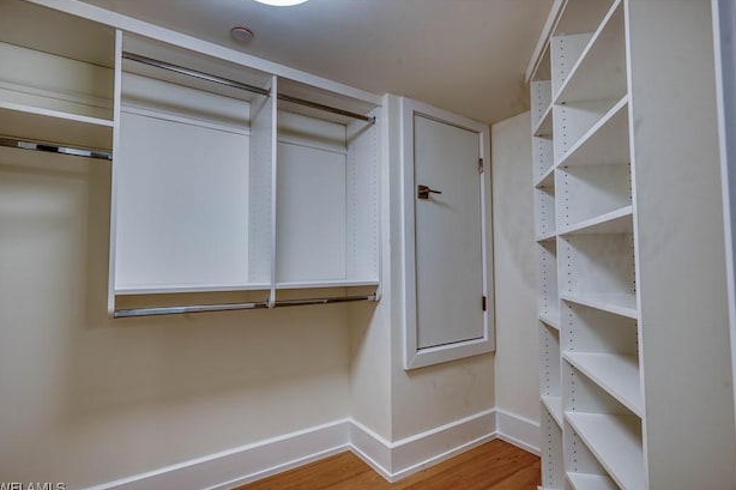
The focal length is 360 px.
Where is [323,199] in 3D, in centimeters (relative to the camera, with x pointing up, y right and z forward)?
(29, -29, 230)

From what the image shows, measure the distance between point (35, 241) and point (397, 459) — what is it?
80.3 inches

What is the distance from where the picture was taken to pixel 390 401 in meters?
2.01

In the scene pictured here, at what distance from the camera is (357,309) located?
2330 millimetres

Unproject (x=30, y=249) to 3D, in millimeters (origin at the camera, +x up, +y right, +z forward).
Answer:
(-21, -1427, 1520)

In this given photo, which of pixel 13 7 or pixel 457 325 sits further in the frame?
pixel 457 325

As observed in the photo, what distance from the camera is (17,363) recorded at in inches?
58.3

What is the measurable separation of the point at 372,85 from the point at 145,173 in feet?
4.16

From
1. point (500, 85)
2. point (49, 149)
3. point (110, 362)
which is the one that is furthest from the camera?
point (500, 85)

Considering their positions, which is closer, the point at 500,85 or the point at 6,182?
the point at 6,182

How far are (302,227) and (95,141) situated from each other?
3.54 feet

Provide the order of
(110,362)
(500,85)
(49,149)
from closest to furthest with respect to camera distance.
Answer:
(49,149), (110,362), (500,85)

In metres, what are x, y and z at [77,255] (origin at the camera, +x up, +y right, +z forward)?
(-0.05, -1.30, 1.61)

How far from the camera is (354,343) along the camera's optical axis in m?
2.36

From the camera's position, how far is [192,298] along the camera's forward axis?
1.87 metres

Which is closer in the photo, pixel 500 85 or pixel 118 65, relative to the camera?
pixel 118 65

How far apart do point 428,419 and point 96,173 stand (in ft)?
7.15

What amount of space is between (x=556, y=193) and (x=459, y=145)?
105 centimetres

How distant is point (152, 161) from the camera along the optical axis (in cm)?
179

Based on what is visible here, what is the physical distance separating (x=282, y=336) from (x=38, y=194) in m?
1.31

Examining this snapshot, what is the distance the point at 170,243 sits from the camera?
5.96 ft

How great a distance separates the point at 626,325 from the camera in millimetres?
1443

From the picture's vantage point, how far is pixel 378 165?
215 cm
